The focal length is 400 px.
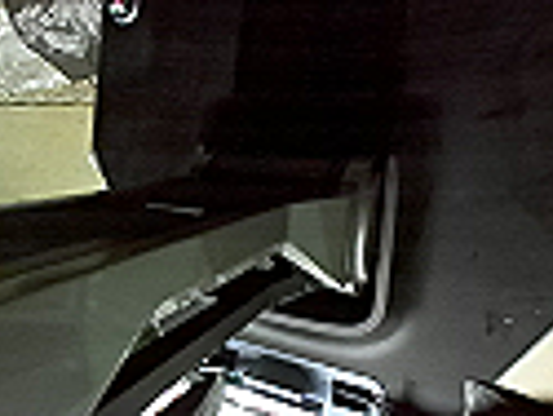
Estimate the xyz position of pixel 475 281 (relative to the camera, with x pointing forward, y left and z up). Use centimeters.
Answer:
(36.3, -18.4, -6.8)

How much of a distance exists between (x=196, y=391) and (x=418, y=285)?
323 mm

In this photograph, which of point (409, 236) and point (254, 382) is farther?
point (254, 382)

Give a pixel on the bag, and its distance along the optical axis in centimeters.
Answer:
[59, 33], 75.1 centimeters

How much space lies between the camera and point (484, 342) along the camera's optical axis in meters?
0.365

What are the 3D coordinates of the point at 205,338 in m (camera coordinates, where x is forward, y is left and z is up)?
(0.205, 0.036, -0.067)

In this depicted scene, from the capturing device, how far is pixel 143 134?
528mm

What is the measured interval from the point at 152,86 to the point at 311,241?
343 millimetres

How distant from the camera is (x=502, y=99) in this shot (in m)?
0.345

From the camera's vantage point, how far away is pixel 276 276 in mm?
283

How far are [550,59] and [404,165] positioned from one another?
0.483ft

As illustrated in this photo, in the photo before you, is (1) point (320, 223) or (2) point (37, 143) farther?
(2) point (37, 143)

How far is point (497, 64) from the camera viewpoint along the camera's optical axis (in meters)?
0.345

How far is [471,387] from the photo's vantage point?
10.1 centimetres

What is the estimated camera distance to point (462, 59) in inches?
13.97

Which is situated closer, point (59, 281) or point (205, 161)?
point (59, 281)

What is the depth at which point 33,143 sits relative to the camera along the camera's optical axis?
1.023 m

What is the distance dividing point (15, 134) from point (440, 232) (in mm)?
1084
